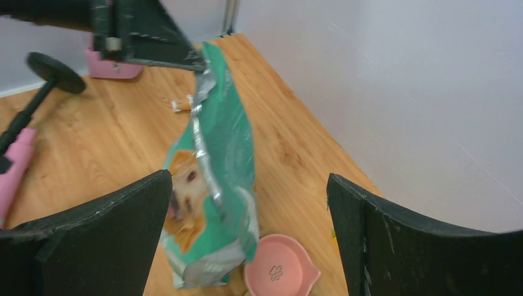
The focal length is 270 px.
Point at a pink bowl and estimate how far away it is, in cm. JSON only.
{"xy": [282, 272], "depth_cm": 49.5}
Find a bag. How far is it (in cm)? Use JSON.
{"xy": [210, 237], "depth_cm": 24.5}
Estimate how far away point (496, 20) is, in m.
0.375
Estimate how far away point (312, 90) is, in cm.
71.1
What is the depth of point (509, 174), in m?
0.438
